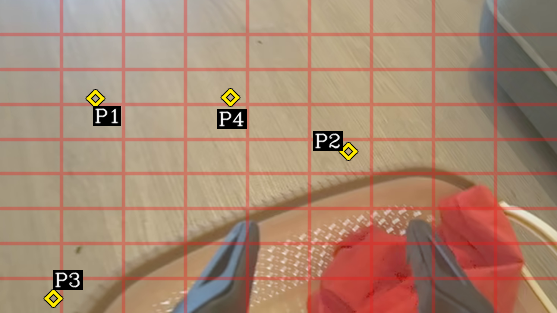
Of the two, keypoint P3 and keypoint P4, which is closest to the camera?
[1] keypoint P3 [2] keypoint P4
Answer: 1
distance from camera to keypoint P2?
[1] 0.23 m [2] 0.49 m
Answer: 2
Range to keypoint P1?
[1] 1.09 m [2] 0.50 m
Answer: 2
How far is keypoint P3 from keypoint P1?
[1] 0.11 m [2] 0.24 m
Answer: 2
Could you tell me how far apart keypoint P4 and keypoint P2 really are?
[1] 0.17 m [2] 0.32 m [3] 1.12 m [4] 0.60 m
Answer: 1
